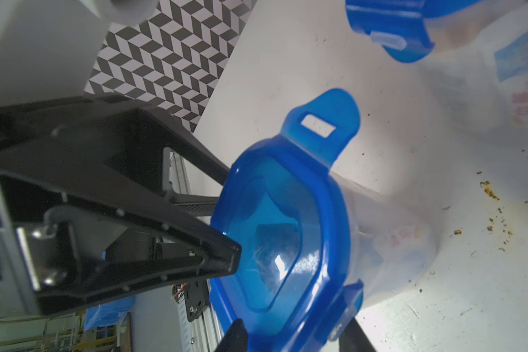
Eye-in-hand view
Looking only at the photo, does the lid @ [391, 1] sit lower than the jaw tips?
No.

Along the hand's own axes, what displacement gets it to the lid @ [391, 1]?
3.5cm to the right, 10.6cm up, 3.1cm forward.

